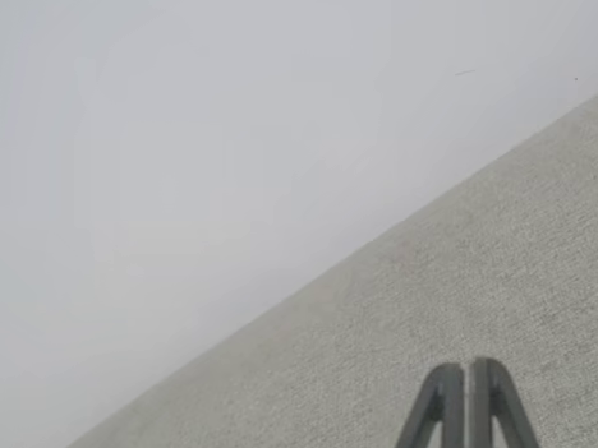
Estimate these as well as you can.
the surface at column 145, row 197 z distance from camera = 582 mm
the surface at column 244, row 139 distance to camera = 562 mm
nearer of the surface at column 211, row 411 and the surface at column 37, row 202 = the surface at column 211, row 411
